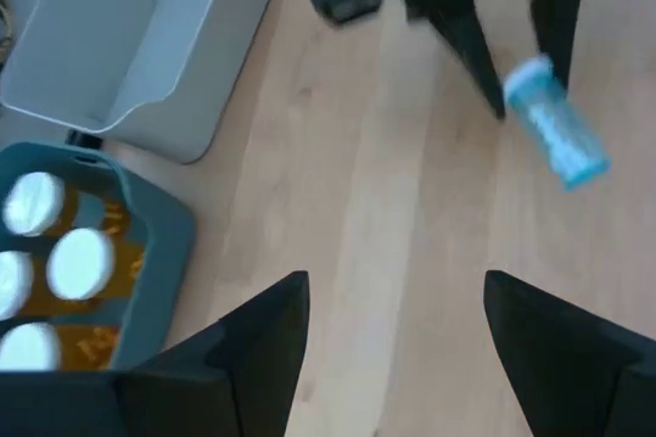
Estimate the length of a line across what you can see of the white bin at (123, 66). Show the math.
Real span ≈ 15.4 cm
Opposite edges: (30, 20), (233, 83)
Apparent span = √((233 - 30)² + (83 - 20)²) = 213 px
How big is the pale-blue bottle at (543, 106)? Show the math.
Real span ≈ 6.5 cm
Opposite edges: (518, 65), (588, 179)
Apparent span = √((588 - 518)² + (179 - 65)²) = 134 px
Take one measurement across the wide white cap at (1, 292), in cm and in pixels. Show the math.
Real span ≈ 4.5 cm
Opposite edges: (1, 252), (1, 319)
Apparent span = 319 - 252 = 67 px
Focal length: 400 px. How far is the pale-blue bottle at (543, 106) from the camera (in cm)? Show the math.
Distance = focal length × real span / apparent span = 400 × 6.5 / 134 = 19.4 cm
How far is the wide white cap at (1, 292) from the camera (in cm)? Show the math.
Distance = focal length × real span / apparent span = 400 × 4.5 / 67 = 26.9 cm
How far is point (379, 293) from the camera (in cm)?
25.3
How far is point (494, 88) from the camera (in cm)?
19.8
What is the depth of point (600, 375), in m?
0.062
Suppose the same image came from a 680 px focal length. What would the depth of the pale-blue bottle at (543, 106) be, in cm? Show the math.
Distance = focal length × real span / apparent span = 680 × 6.5 / 134 = 33.0 cm
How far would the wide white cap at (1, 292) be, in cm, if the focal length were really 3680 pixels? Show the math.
Distance = focal length × real span / apparent span = 3680 × 4.5 / 67 = 247.2 cm
